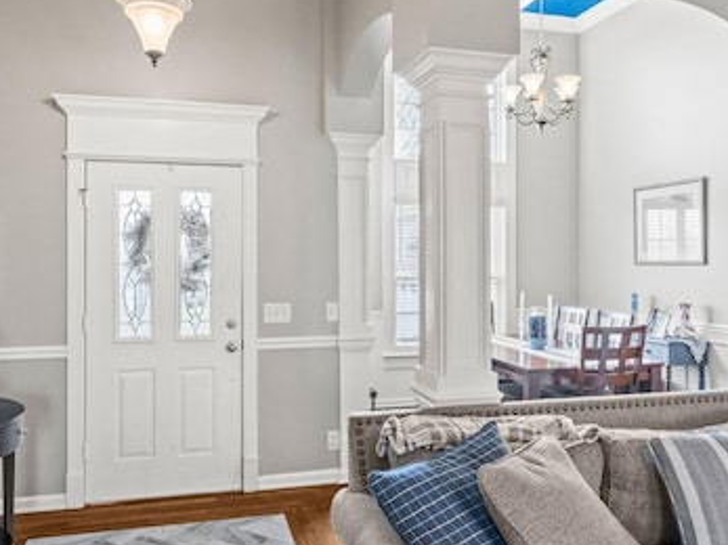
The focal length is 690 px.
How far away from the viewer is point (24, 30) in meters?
3.69

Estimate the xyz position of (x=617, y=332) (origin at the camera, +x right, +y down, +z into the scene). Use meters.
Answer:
(1.70, 0.39, 4.62)

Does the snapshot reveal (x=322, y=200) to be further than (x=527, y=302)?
No

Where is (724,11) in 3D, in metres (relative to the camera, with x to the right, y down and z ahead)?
(1.68, -1.22, 3.14)

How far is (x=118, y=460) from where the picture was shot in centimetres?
392

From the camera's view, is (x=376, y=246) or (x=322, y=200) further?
(x=376, y=246)

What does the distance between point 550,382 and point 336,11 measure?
2.97 meters

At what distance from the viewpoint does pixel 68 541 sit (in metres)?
3.40

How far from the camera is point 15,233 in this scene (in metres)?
3.73

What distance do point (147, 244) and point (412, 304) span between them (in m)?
2.78

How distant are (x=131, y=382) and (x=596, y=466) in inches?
106

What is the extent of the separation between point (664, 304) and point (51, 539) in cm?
487

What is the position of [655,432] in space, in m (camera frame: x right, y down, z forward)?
(0.96, 0.52, 2.29)

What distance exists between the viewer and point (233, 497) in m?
3.98

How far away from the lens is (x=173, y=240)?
3.95m

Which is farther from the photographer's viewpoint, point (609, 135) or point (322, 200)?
point (609, 135)

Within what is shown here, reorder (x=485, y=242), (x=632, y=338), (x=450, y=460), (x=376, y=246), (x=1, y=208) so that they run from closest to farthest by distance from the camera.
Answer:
(x=450, y=460)
(x=485, y=242)
(x=1, y=208)
(x=632, y=338)
(x=376, y=246)

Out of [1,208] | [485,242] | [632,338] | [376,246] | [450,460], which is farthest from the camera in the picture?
[376,246]

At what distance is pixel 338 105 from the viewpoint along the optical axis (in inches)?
162

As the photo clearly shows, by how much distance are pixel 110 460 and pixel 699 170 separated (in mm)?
4787

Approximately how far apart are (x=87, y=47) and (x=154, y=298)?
57.7 inches

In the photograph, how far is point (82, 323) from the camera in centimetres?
383

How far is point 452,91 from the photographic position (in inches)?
101
